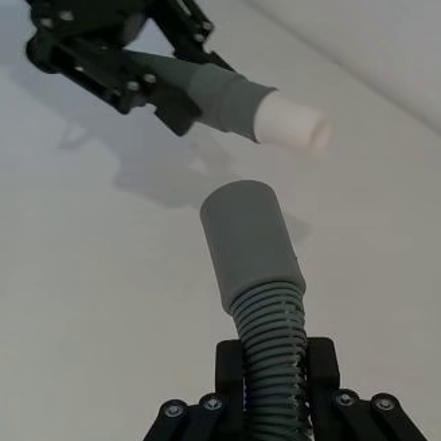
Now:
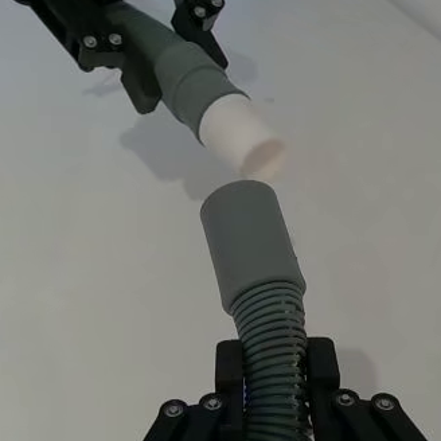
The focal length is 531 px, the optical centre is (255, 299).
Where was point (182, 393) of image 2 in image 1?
out of view
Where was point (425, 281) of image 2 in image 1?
[332, 309]
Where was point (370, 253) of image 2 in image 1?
hidden
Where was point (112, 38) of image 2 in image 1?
moved
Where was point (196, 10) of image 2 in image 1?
moved
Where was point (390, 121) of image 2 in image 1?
[280, 150]
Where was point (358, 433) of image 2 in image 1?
on the gripper
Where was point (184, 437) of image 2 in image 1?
on the gripper
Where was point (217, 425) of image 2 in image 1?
on the gripper
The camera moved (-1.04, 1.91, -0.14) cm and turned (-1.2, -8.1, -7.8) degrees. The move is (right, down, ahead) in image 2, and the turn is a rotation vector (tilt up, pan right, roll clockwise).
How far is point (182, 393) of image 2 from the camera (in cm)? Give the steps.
Same point in image 1: out of view, so can't triangulate
Depth ≈ 25.8 cm
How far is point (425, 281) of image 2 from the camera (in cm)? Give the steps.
Same point in image 1: (332, 309)
Lens distortion: small
Without the rotation = (332, 309) rotated by (1.2, 8.1, 7.8) degrees = (409, 314)
Parallax in y = 314 - 281 = 33 px
Pixels from centre = 314 - 299 = 15 px
Depth = (focal length · move down - pixels from centre · move ahead) / parallax = (531 · 1.91 - 15 · (-0.14)) / 33 = (1014.21 - (-2.1)) / 33 = 1016.31 / 33 = 30.8 cm
